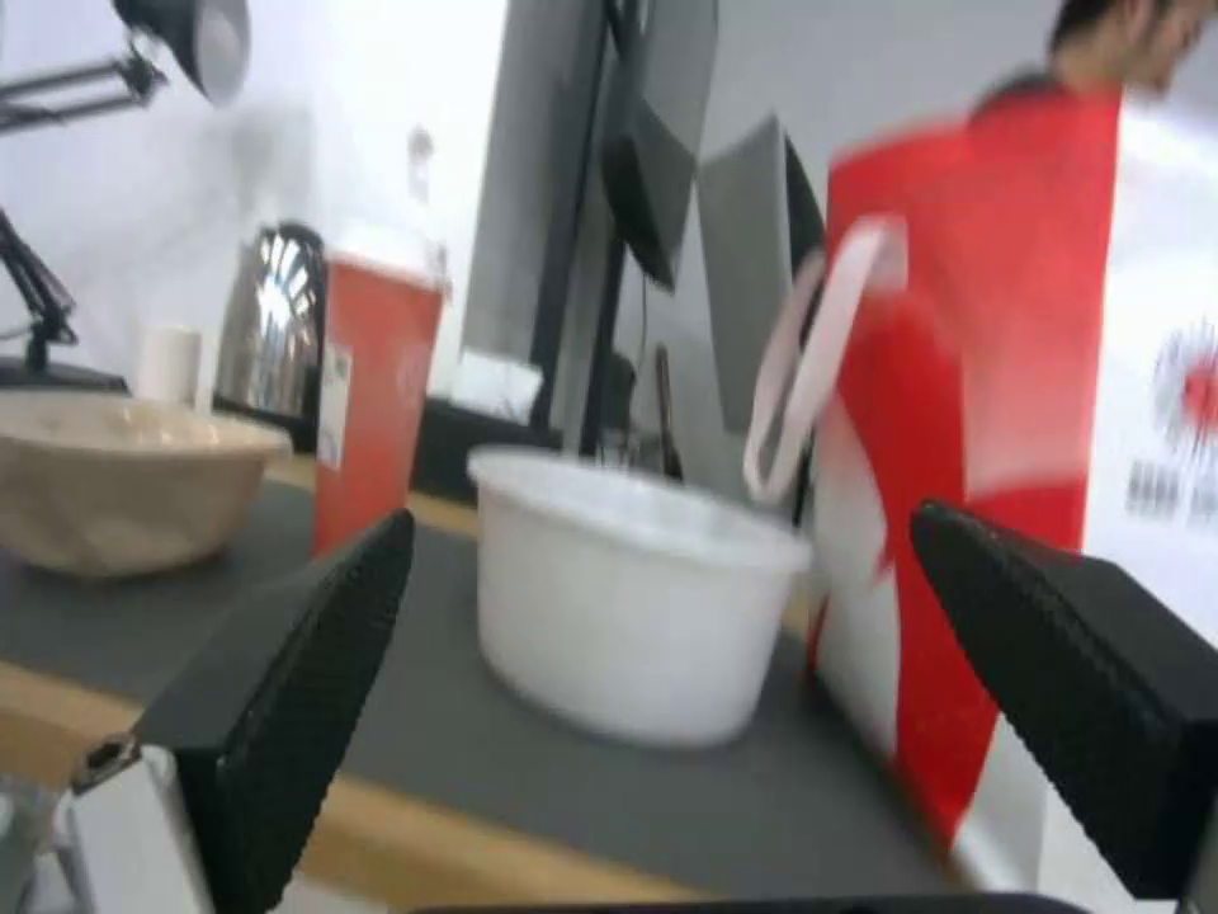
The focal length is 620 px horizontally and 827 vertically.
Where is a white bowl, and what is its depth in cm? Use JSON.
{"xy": [628, 592], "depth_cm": 32.4}
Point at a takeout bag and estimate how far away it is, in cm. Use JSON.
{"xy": [1014, 382], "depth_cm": 27.2}
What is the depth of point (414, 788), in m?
0.271
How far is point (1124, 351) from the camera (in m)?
0.254
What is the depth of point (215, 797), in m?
0.068
